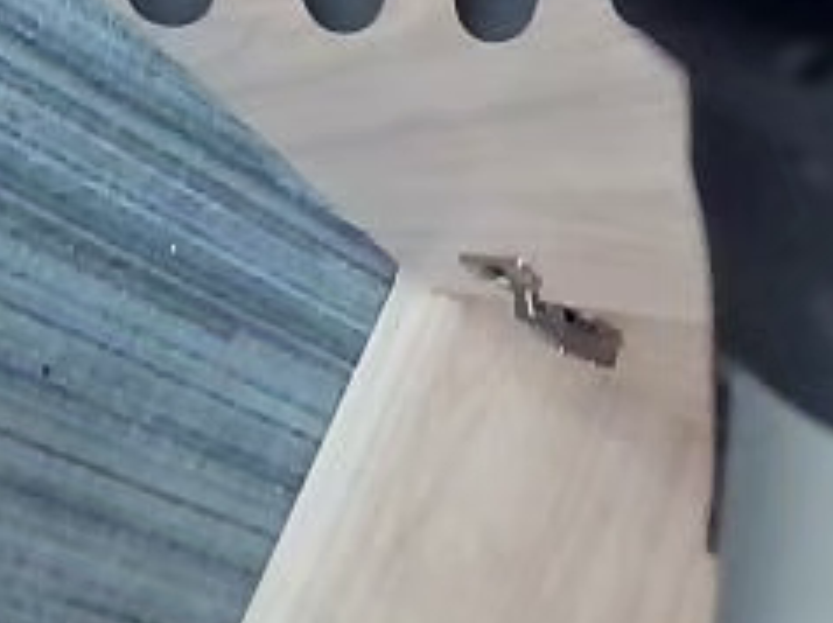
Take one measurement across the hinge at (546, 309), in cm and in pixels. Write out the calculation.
Real size: about 10.1 cm
Endpoints: (468, 256), (618, 359)
Apparent size = sqrt((618 - 468)^2 + (359 - 256)^2) = 182 px
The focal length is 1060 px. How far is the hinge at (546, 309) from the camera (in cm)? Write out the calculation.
Distance = focal length * real size / apparent size = 1060 * 10.1 / 182 = 58.8 cm
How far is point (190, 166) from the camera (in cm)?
64.0
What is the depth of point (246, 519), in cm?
65.9
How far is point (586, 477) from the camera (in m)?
0.706
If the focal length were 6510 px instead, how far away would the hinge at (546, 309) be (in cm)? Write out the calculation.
Distance = focal length * real size / apparent size = 6510 * 10.1 / 182 = 361.3 cm
